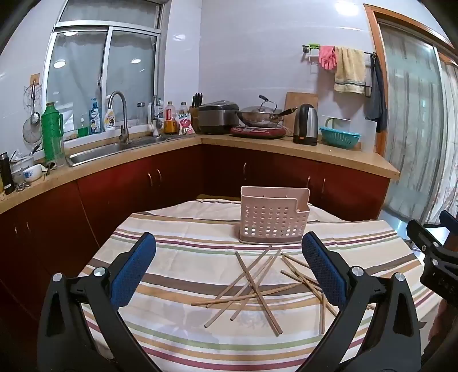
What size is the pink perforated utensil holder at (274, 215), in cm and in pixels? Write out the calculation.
Actual size: about 15.4 cm
Edge pixels: (273, 244), (275, 187)
Size in the image = sqrt((275 - 273)^2 + (244 - 187)^2) = 57 px
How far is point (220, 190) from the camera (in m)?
1.13
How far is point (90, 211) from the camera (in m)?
0.58
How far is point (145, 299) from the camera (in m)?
0.28
